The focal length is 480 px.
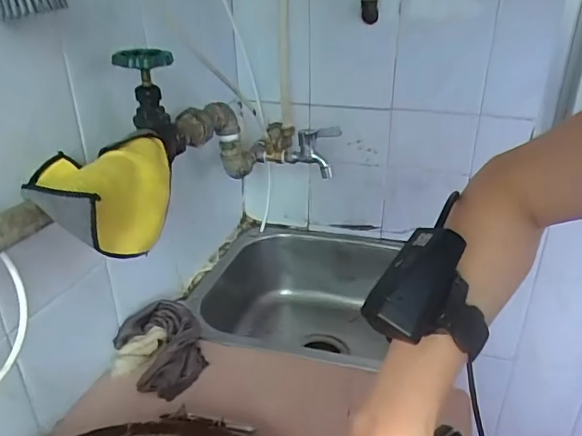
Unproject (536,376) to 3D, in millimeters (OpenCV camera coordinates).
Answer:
(508, 328, 972)

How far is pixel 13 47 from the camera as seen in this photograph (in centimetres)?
44.0

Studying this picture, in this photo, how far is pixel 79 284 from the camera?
57.7 centimetres

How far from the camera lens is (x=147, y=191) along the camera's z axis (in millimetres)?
502

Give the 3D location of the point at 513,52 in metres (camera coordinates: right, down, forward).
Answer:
(0.417, -0.311, 0.884)

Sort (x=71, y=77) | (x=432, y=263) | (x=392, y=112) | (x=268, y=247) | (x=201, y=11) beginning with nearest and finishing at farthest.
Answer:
1. (x=432, y=263)
2. (x=71, y=77)
3. (x=201, y=11)
4. (x=392, y=112)
5. (x=268, y=247)

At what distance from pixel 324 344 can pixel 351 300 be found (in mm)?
116

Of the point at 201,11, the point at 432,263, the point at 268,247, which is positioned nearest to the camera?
the point at 432,263

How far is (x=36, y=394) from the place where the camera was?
52.4cm

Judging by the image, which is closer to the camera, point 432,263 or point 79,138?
point 432,263

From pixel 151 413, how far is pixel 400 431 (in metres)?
0.397

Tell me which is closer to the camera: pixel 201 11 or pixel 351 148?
pixel 201 11

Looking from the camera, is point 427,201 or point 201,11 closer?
point 201,11

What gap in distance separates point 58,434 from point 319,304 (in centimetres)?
53.7

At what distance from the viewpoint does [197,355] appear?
631 mm

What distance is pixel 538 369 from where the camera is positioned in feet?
3.171

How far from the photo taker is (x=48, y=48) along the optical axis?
0.471m

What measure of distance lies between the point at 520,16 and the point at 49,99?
78.1 cm

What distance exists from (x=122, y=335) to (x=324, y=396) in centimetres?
27.1

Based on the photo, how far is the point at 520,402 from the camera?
3.268ft

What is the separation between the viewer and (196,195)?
79.7 cm

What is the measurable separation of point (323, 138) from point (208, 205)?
23.7 centimetres

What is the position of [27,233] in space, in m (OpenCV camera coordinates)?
(-0.206, 0.012, 0.389)
